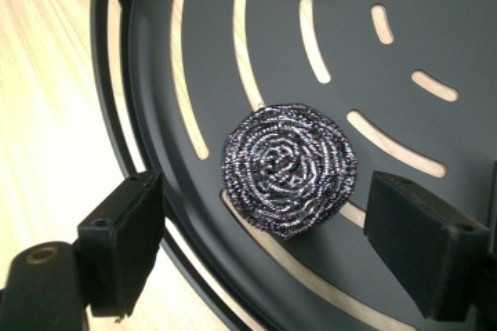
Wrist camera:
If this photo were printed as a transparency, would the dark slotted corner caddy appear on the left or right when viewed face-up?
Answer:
Right.
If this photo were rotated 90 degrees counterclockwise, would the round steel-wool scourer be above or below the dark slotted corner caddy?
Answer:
Below.
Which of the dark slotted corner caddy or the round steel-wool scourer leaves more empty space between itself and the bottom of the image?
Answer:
The dark slotted corner caddy.
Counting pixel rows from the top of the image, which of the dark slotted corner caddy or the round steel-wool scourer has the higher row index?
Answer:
The round steel-wool scourer.
